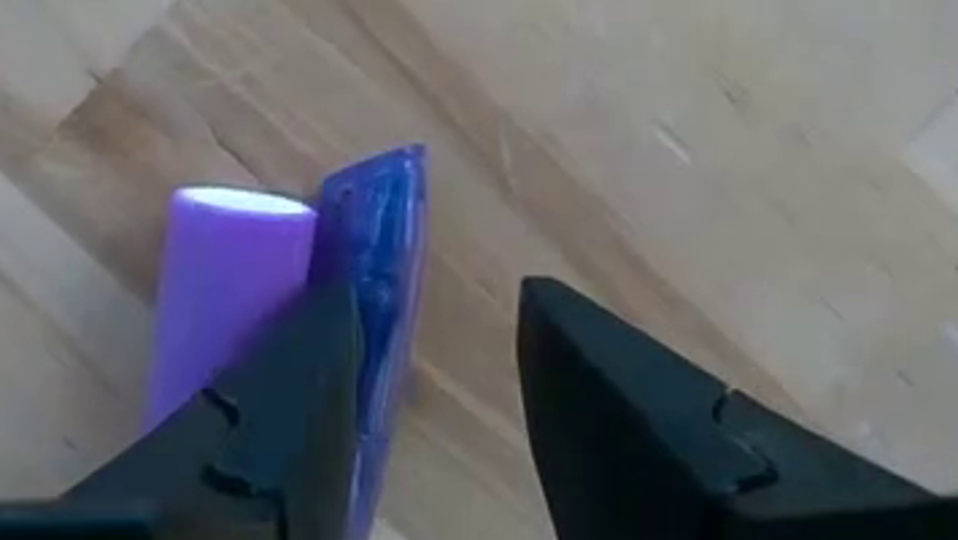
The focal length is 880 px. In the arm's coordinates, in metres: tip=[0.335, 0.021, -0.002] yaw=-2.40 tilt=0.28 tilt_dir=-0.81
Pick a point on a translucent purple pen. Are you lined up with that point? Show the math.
Translucent purple pen: pixel (381, 260)
Where the gripper would land: (440, 292)
Error right in the image ≈ -0.007 m
Error up in the image ≈ 0.007 m
Image right, in the arm's axes = (cos(yaw), sin(yaw)) = (cos(-2.40), sin(-2.40)) = (-0.737, -0.675)
Image up, in the arm's axes = (-sin(yaw), cos(yaw)) = (0.675, -0.737)
Move = error right * image right + error up * image up = -0.007 * (-0.737, -0.675) + 0.007 * (0.675, -0.737) = (0.010, 0.000) m
New position = tip + move = (0.335, 0.021) + (0.010, 0.000) = (0.345, 0.021) m
Length of the move = sqrt(0.010^2 + 0.000^2) = 0.010 m
Lined up (within 0.02 m)? 0.010 < 0.02, so yes
